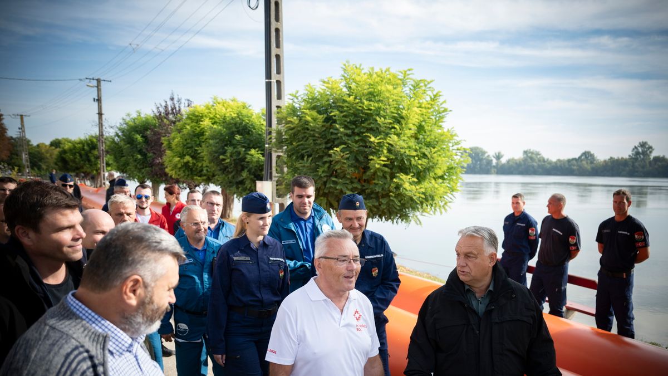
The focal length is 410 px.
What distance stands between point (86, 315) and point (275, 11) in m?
10.5

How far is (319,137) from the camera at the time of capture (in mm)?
10617

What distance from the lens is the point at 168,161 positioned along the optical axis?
22594 mm

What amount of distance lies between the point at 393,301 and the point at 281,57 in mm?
7121

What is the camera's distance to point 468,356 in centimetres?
265

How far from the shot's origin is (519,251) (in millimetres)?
7789

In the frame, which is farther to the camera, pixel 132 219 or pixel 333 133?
pixel 333 133

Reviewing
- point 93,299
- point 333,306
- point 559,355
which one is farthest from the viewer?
point 559,355

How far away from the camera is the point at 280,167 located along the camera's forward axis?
12117 millimetres

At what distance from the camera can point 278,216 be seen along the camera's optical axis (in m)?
4.59

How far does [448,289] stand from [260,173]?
14.8 m

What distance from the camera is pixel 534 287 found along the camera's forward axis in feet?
23.7

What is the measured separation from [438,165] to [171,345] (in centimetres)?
749

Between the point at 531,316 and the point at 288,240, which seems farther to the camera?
the point at 288,240

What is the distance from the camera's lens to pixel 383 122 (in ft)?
33.2

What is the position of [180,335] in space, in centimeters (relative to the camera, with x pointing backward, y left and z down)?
(-405, 150, 144)

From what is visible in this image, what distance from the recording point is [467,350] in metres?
2.65

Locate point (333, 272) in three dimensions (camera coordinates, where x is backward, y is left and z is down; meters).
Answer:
(-2.72, 0.00, 0.55)

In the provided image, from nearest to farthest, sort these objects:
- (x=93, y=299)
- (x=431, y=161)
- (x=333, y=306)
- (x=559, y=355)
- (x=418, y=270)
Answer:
(x=93, y=299) < (x=333, y=306) < (x=559, y=355) < (x=431, y=161) < (x=418, y=270)

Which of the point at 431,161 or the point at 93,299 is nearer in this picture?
the point at 93,299

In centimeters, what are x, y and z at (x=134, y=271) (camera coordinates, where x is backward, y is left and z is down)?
(-146, 70, 29)

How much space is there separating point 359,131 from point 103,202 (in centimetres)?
1219

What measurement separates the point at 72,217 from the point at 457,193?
10299 mm
